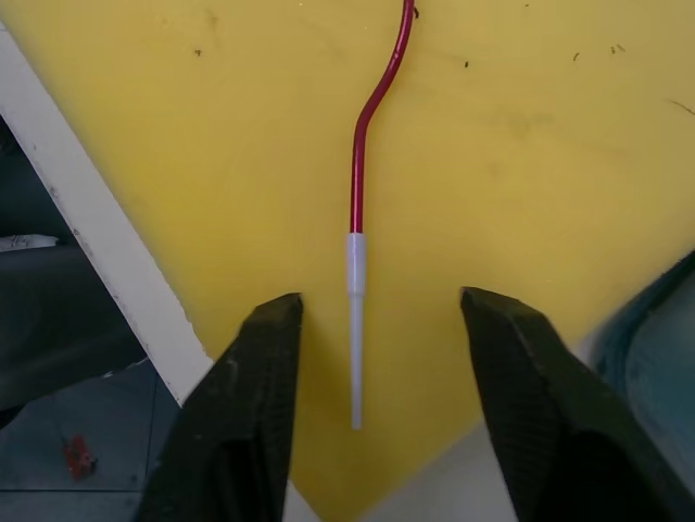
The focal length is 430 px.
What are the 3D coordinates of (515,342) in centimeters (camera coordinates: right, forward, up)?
(2.9, 7.2, -1.3)

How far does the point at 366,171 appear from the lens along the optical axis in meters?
0.109

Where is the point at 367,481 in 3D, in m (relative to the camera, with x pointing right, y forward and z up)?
(0.006, 0.097, -0.049)

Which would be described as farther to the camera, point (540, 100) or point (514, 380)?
point (540, 100)

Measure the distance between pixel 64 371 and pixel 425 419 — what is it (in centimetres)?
25.3

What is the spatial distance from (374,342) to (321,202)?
37mm

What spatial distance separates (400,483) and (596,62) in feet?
0.408

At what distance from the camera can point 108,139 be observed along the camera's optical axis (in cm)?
11.4

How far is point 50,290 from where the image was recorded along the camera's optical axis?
0.250m

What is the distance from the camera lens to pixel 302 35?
117mm

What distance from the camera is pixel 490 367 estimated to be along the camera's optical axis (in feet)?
0.264

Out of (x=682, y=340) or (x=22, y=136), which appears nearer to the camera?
(x=682, y=340)

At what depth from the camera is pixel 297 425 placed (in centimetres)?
9.8

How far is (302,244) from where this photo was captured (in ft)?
0.344

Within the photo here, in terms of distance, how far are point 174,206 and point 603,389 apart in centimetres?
9.9

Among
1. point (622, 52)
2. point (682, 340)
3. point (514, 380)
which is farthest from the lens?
point (622, 52)

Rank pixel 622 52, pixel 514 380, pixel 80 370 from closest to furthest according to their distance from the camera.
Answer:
pixel 514 380 → pixel 622 52 → pixel 80 370

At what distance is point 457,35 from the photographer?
0.385 feet

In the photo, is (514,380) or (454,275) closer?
(514,380)

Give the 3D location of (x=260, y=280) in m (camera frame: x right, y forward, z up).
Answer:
(-0.020, 0.104, -0.004)

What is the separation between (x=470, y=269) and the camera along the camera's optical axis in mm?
105

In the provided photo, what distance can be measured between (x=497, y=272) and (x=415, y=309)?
0.076 ft

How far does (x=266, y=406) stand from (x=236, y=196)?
0.199 feet
